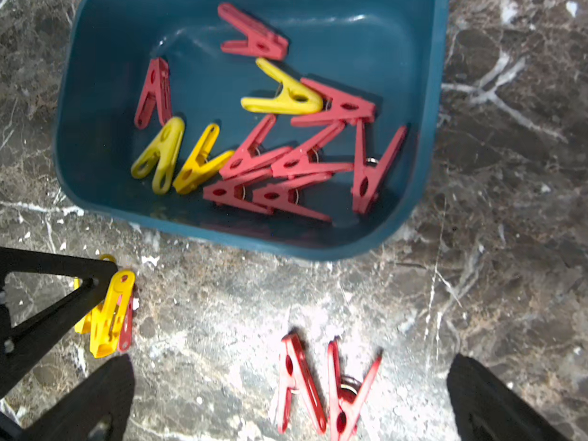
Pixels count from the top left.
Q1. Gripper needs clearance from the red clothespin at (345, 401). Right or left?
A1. left

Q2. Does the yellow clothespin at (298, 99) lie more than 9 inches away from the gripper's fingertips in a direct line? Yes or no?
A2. No

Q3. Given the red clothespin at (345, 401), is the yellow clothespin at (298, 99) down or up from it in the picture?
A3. up

